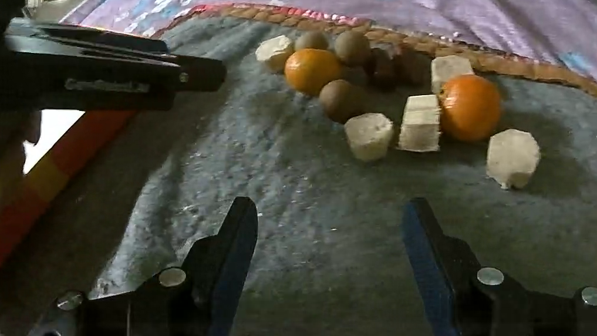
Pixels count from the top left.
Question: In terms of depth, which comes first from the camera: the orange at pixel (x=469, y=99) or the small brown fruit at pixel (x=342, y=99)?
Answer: the orange

